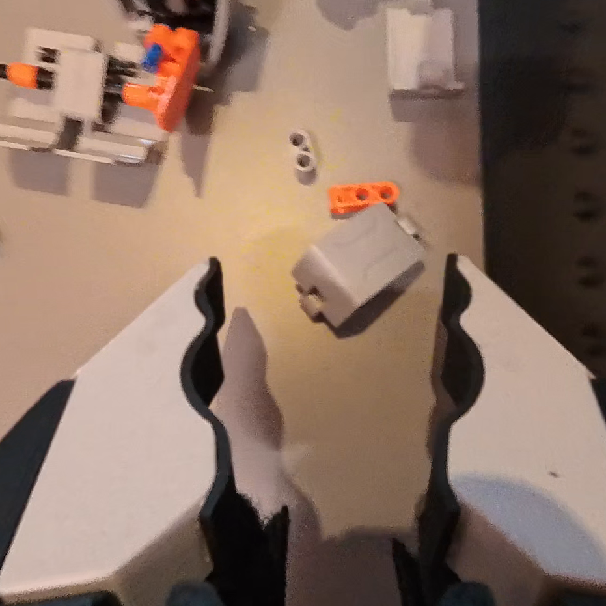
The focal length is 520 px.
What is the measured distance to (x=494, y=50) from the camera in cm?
18.2

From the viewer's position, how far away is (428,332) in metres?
0.18

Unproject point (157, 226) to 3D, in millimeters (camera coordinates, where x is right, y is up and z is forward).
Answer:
(-50, 26, 188)

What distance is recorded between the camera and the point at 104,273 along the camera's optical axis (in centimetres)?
18.6

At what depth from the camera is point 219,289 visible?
127 millimetres

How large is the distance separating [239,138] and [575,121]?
0.11 m

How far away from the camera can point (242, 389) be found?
0.580 ft

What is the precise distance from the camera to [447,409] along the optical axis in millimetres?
172

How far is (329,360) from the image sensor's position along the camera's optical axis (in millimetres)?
177

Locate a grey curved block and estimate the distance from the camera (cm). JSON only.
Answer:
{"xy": [356, 278], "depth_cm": 16.1}

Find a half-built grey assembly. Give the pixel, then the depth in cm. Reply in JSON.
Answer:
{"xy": [96, 88], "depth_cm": 18.3}

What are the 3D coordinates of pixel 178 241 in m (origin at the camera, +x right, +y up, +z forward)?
(-0.043, 0.021, 0.186)

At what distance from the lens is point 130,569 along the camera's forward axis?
0.207 feet
